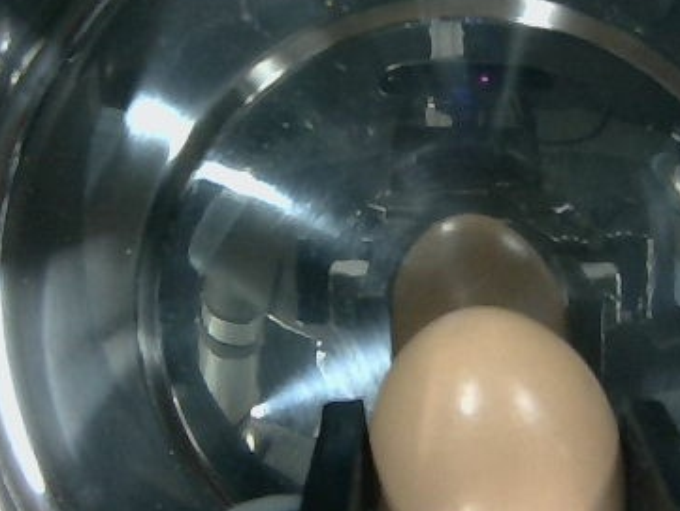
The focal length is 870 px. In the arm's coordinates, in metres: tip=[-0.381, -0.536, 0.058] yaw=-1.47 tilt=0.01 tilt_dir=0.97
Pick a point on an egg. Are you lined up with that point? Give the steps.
Egg: pixel (490, 430)
Going straight down, the gripper lands at: (491, 454)
Offset right in the image ≈ -0.002 m
Offset up in the image ≈ 0.020 m
Image right, in the arm's axes = (cos(yaw), sin(yaw)) = (cos(-1.47), sin(-1.47)) = (0.101, -0.995)
Image up, in the arm's axes = (-sin(yaw), cos(yaw)) = (0.995, 0.101)
Move = offset right × image right + offset up × image up = -0.002 × (0.101, -0.995) + 0.020 × (0.995, 0.101) = (0.020, 0.004) m
New position = tip + move = (-0.381, -0.536) + (0.020, 0.004) = (-0.361, -0.532) m
Length of the move = √(0.020² + 0.004²) = 0.02040 m
Lined up (within 0.02 m)? 0.02040 ≥ 0.02, so no
